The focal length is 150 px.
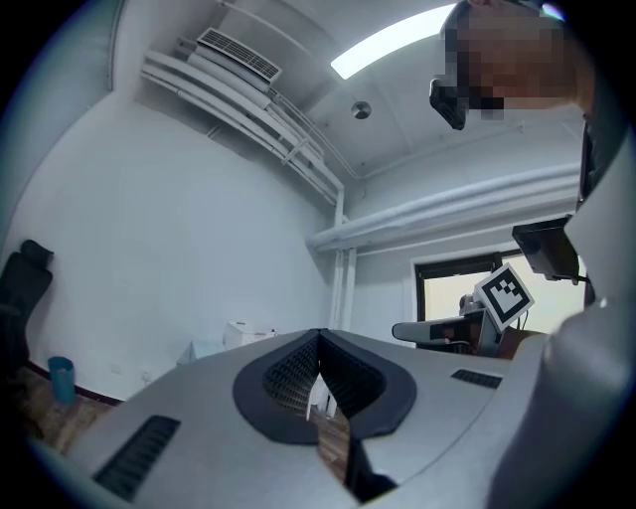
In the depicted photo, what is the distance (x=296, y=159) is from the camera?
155.2 centimetres

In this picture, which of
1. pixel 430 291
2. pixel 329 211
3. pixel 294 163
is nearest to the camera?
pixel 430 291

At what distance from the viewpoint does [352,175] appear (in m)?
2.044

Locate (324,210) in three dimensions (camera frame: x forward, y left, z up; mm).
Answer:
(2387, -93, 740)

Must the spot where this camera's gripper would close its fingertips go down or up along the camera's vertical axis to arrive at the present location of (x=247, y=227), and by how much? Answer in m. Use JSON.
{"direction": "up", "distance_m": 0.337}

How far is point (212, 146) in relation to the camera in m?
1.168

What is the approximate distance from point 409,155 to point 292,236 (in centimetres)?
200.1

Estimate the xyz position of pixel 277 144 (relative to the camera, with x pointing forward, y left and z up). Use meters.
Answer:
(1.389, 0.446, 1.210)

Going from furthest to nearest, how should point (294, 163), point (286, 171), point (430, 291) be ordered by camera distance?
point (286, 171)
point (294, 163)
point (430, 291)

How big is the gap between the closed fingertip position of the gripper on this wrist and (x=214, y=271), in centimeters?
134.1

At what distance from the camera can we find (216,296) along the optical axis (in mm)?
1088

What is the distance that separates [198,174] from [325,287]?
1.997 metres

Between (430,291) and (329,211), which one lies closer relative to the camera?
(430,291)

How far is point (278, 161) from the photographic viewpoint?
5.977ft

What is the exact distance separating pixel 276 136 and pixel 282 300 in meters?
1.810

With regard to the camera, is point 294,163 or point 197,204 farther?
point 294,163

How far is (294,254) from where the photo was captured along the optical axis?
5.862 feet

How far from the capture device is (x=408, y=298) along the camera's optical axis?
133.6 centimetres

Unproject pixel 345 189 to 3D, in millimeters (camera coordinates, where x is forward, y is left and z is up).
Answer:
(2288, -429, 1070)

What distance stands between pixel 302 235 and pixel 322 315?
1119 millimetres

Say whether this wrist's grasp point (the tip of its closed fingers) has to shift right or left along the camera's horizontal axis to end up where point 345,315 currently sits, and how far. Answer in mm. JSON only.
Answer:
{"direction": "right", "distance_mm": 275}

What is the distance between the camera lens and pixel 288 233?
177.9 cm

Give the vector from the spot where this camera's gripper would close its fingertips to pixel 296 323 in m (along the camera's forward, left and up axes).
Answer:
(1.521, 0.262, -0.731)

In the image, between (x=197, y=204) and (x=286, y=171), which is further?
(x=286, y=171)

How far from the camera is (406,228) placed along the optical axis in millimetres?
1278

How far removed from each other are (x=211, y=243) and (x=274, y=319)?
0.955 meters

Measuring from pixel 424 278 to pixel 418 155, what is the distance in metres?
1.644
